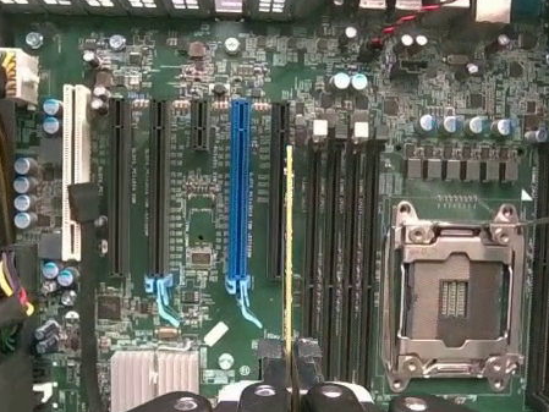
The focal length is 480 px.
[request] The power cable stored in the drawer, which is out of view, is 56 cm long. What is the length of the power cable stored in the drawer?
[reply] The power cable stored in the drawer is 56 cm long.
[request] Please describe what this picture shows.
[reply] The picture shows a top-down view of a green circuit board with several slots and a metal-framed socket, while a gripper at the bottom holds a thin upright piece seen edge-on.
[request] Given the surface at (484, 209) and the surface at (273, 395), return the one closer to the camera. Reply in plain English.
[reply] The surface at (273, 395) is closest.
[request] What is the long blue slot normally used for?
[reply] It is normally used for connecting an expansion card to a computer.
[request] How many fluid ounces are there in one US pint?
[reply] 16 US fluid ounces.
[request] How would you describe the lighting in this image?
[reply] Bright and fairly even.
